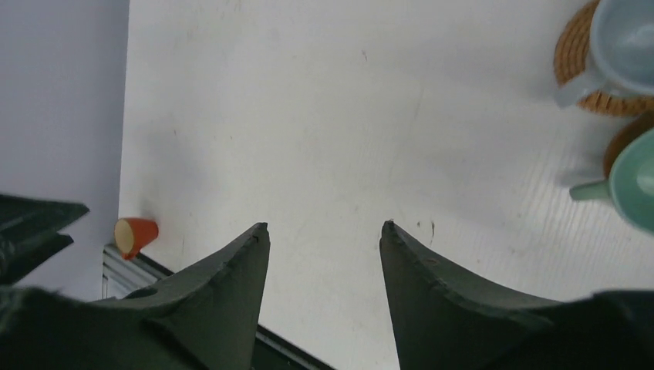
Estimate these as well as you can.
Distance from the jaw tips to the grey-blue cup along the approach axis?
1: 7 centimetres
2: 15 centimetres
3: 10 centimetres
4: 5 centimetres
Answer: 3
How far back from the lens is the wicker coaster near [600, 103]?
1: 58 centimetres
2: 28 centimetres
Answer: 2
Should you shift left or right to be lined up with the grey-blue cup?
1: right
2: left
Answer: 1
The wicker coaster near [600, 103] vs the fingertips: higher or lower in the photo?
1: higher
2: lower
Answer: 1
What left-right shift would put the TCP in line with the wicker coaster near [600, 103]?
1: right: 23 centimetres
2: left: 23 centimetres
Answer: 1
